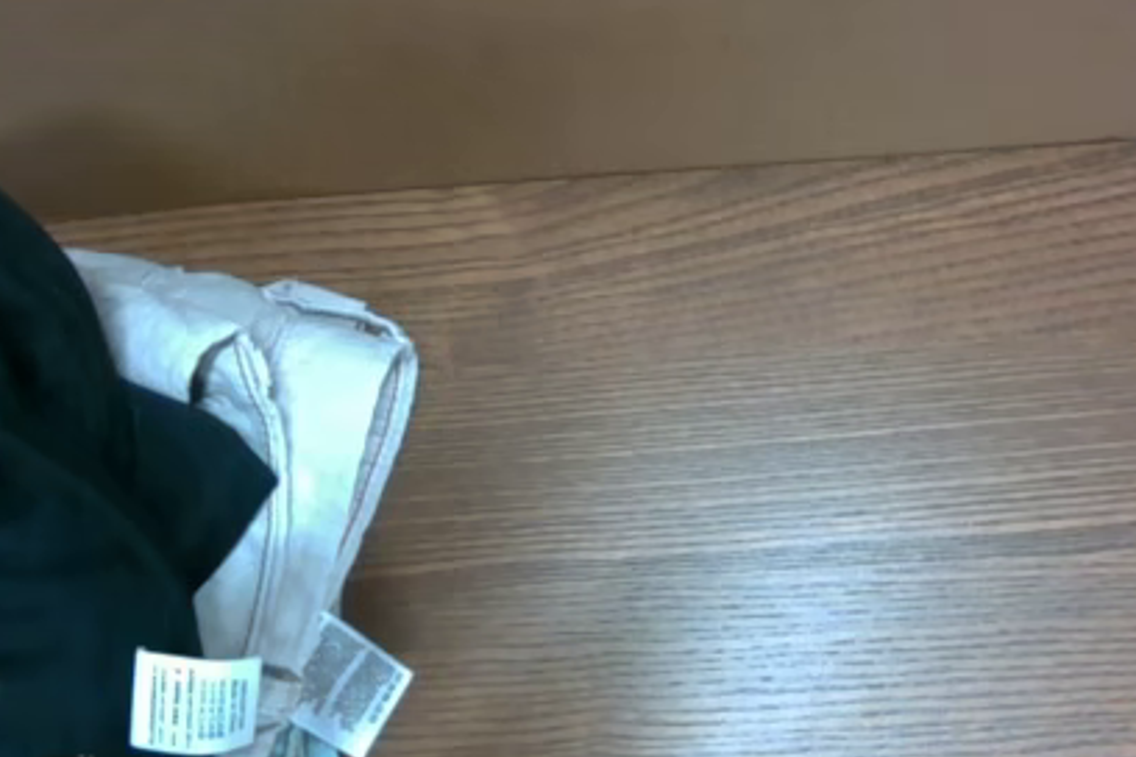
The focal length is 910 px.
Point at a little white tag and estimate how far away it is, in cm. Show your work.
Location: (193, 719)
Edge pixels: (134, 699), (253, 710)
Size in the image = sqrt((253 - 134)^2 + (710 - 699)^2) = 120 px
True size: about 3.0 cm
Depth = focal length * true size / size in the image = 910 * 3.0 / 120 = 22.8 cm
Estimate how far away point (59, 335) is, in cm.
22.7
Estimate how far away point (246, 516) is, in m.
0.269
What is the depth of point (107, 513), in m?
0.229
